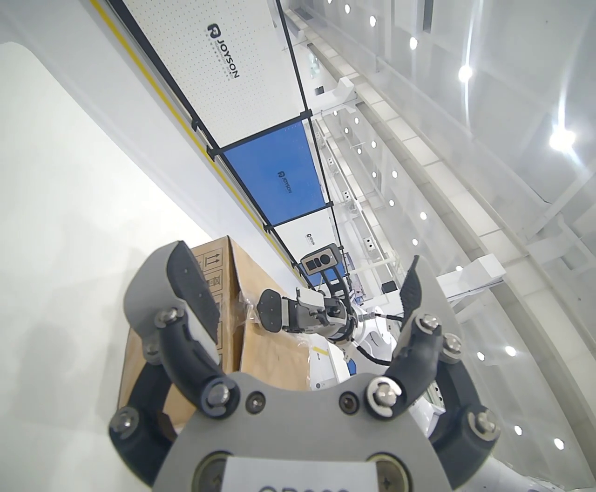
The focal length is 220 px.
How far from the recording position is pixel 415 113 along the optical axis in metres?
5.804

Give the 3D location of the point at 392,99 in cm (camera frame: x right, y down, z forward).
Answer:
(255.1, -419.8, 620.0)

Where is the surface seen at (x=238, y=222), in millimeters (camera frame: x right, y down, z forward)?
(-737, -271, 2525)

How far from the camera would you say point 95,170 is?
1.098 ft

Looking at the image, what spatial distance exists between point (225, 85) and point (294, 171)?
1.148 meters

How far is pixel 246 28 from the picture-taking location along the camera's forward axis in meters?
1.600

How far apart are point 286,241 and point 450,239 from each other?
451.1 cm

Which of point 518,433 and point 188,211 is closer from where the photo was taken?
point 188,211

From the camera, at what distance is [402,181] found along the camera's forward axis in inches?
259.96

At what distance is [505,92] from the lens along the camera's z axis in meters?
3.574

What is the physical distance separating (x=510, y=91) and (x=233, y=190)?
4.947 meters

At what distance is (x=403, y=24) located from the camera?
464.8cm

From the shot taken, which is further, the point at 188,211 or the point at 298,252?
the point at 298,252

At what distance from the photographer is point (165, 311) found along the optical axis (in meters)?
0.073

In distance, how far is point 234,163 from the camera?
2.505 meters

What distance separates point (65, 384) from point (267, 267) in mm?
2819

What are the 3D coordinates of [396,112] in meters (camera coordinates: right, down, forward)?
(2.651, -3.832, 6.238)

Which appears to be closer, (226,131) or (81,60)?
(81,60)

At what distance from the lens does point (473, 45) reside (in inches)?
144.01

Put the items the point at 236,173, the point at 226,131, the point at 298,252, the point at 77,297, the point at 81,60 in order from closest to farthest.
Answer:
the point at 77,297, the point at 81,60, the point at 226,131, the point at 236,173, the point at 298,252

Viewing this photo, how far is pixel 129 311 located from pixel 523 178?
5.952m

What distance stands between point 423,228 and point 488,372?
4040 millimetres

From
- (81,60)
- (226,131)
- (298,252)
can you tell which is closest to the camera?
(81,60)
